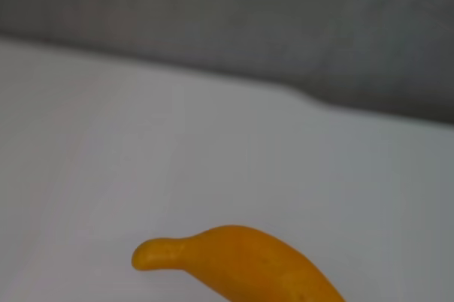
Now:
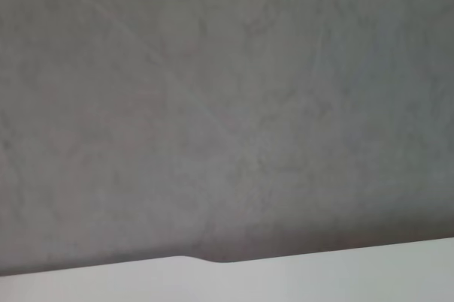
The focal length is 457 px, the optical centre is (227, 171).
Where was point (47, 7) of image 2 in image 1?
out of view
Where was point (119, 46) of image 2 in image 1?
out of view
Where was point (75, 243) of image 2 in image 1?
[173, 56]
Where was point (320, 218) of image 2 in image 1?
[439, 97]
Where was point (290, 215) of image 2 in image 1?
[407, 85]
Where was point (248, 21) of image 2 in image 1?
out of view
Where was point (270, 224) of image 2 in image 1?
[381, 90]
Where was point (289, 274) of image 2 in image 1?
[387, 145]
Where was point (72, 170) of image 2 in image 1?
out of view
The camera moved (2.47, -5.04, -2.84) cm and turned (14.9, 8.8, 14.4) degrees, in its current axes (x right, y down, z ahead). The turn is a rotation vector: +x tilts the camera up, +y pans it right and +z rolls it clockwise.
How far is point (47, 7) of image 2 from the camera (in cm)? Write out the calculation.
In image 1: out of view, so can't triangulate
Depth: about 42.0 cm
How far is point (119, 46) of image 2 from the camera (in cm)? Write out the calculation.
In image 1: out of view, so can't triangulate
Depth: about 44.5 cm
